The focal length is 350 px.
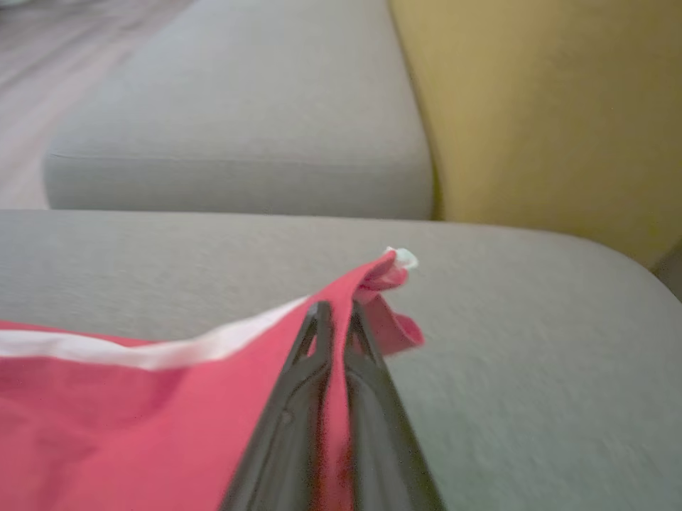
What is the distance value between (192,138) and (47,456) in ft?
1.319

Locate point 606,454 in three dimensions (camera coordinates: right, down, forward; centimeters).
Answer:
(14.5, 10.8, 18.1)

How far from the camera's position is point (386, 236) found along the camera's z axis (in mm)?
306

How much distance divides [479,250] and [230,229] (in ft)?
0.697

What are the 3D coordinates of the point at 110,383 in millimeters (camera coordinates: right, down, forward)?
(-108, 60, 154)

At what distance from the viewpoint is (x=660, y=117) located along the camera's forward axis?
1.082 ft

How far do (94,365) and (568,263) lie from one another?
0.341m

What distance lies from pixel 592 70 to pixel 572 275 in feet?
0.604

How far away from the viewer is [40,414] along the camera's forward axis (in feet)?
0.483

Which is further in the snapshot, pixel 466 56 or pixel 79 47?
pixel 79 47

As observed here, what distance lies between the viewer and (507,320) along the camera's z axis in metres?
0.241

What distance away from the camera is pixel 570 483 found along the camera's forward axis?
169 millimetres

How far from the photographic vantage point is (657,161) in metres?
0.362

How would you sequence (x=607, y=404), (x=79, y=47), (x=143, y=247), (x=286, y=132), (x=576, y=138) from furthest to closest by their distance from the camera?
(x=79, y=47) > (x=286, y=132) > (x=576, y=138) > (x=143, y=247) > (x=607, y=404)

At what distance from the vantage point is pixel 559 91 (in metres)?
0.340

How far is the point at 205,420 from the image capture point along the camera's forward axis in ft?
0.465

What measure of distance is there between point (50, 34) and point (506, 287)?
265.7cm

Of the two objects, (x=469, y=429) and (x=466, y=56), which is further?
(x=466, y=56)

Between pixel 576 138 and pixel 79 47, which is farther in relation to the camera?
pixel 79 47

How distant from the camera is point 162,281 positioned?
0.246 meters

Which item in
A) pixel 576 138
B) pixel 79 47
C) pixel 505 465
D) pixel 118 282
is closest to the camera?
pixel 505 465

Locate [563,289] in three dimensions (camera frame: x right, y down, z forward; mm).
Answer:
(171, 26, 271)

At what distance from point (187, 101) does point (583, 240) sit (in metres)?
0.511
